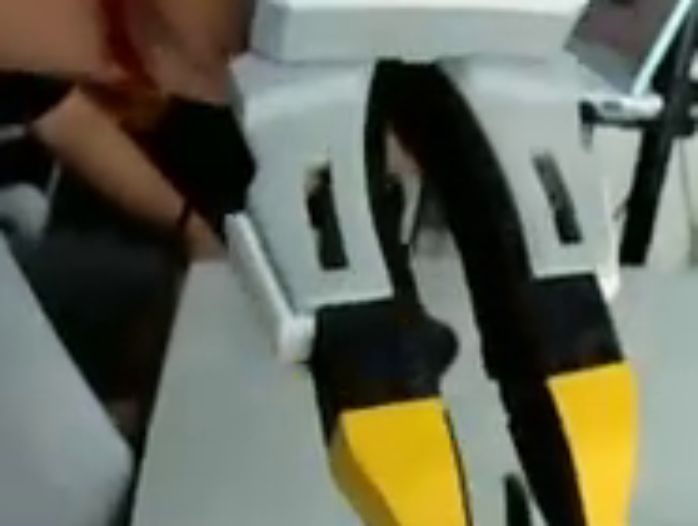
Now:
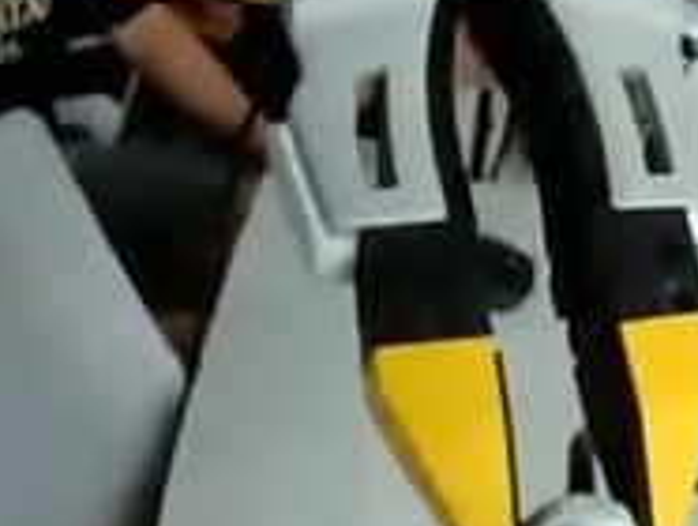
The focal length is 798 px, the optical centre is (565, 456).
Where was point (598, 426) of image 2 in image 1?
[533, 472]
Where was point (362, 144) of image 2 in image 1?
[313, 230]
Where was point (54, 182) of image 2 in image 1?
[3, 275]
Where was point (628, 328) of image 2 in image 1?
[554, 383]
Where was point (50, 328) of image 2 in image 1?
[7, 416]
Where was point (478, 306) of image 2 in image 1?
[424, 371]
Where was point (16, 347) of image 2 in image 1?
out of view
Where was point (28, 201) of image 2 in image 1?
out of view
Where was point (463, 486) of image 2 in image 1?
out of view
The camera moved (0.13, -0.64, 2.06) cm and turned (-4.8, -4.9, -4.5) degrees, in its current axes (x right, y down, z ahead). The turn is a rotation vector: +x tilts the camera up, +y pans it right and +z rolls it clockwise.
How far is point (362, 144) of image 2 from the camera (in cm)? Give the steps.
Same point in image 1: (313, 230)
Lens distortion: too large to triangulate
Estimated depth ≈ 13.6 cm
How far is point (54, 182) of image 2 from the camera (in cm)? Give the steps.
Same point in image 1: (3, 275)
Lens distortion: too large to triangulate
Estimated depth ≈ 28.3 cm
